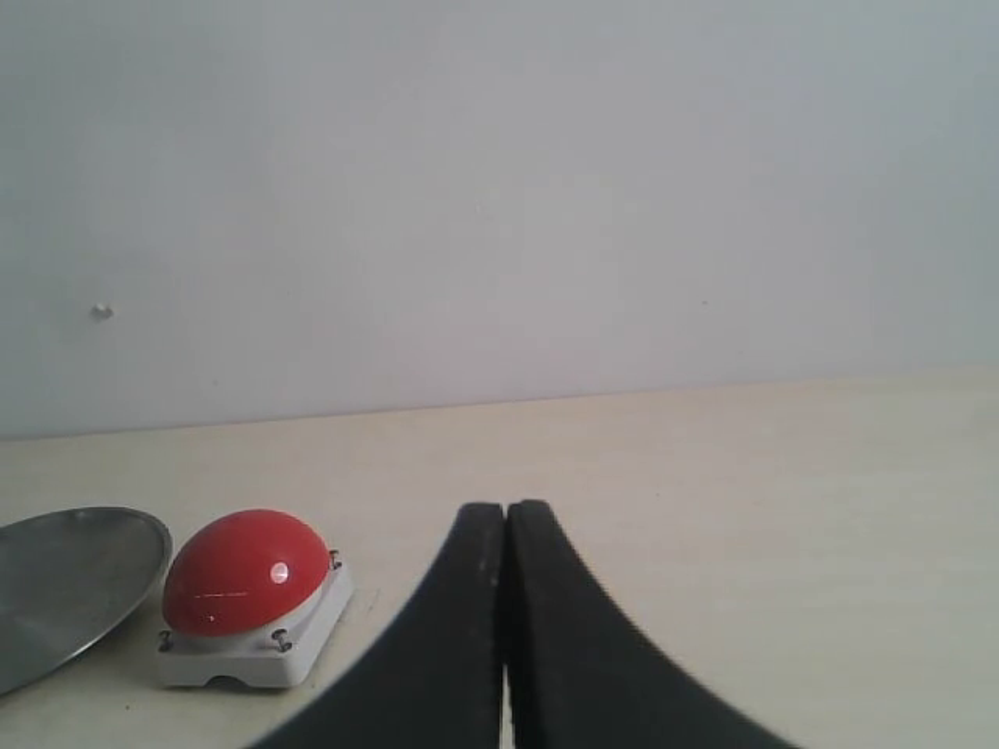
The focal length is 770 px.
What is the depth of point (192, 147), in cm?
64.8
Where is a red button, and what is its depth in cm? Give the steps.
Position in the image: (247, 570)
Edges: (162, 596), (348, 601)
Size in the image = sqrt((348 - 162)**2 + (601 - 596)**2) = 186 px
Real size ~ 10.0 cm
Distance from the camera = focal length * real size / size in the image = 770 * 10.0 / 186 = 41.4 cm
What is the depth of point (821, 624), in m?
0.404
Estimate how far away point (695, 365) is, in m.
0.688
